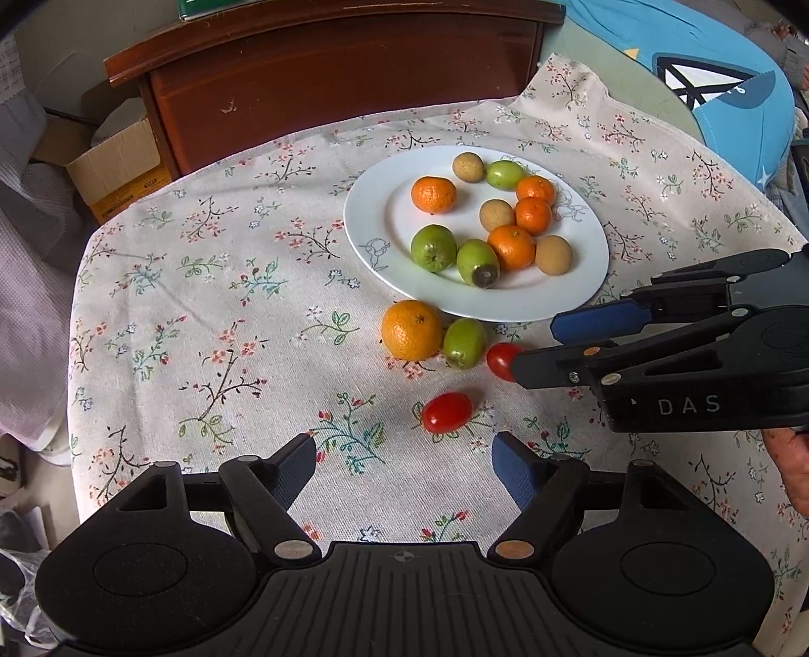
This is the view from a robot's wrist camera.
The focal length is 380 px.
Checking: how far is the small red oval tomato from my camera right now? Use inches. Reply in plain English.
It's about 7.3 inches away.
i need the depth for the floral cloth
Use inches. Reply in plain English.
Maybe 9.1 inches.
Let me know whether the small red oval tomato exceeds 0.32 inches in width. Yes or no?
Yes.
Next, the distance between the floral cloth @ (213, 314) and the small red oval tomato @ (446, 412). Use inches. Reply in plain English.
About 6.6 inches, straight-line.
